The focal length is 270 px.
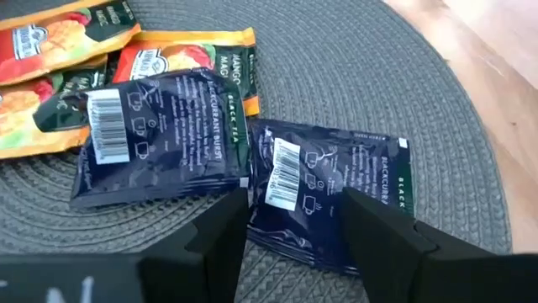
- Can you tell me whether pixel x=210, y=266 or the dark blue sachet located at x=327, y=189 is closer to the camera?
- pixel x=210, y=266
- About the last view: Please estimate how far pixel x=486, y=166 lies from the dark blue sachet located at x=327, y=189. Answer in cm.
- about 8.0 centimeters
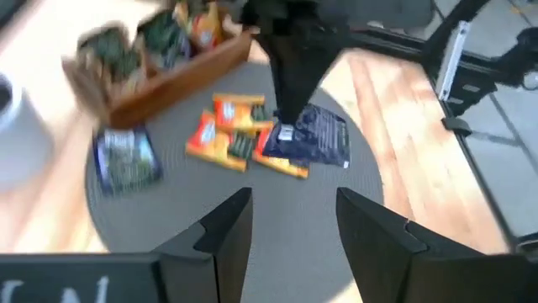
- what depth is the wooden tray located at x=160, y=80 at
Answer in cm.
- about 31.5 centimeters
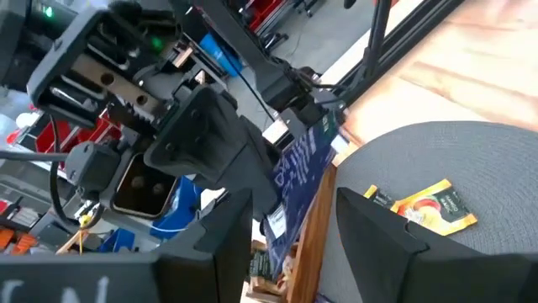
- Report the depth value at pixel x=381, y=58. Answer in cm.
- about 55.6 centimeters
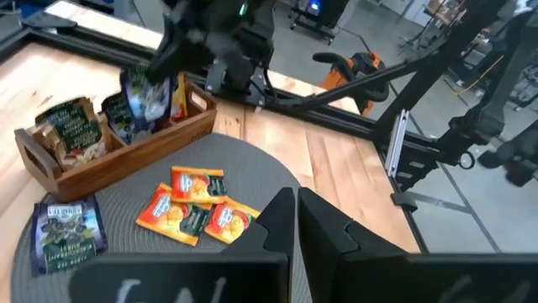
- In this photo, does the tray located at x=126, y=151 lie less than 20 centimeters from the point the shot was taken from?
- no
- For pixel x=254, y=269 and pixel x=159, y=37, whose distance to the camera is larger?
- pixel x=159, y=37
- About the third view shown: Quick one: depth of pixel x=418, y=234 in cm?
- about 6.8 centimeters
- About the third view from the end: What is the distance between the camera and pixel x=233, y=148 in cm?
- about 34.5 centimeters
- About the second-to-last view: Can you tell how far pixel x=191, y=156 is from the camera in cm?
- about 16.3 centimeters
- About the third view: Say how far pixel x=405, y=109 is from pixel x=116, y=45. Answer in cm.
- about 44.4 centimeters
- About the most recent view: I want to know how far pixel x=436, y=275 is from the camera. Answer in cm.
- about 3.4 centimeters
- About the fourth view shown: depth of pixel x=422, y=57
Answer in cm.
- about 52.5 centimeters
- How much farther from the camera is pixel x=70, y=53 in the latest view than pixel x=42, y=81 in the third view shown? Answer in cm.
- 36.5 centimeters
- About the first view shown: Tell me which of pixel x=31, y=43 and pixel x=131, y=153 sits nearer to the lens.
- pixel x=131, y=153
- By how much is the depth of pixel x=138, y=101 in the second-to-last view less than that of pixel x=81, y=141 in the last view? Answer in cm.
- 14.5 centimeters
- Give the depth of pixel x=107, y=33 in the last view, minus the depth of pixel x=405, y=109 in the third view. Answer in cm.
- 10.1 centimeters
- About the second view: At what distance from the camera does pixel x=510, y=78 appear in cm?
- about 65.0 centimeters
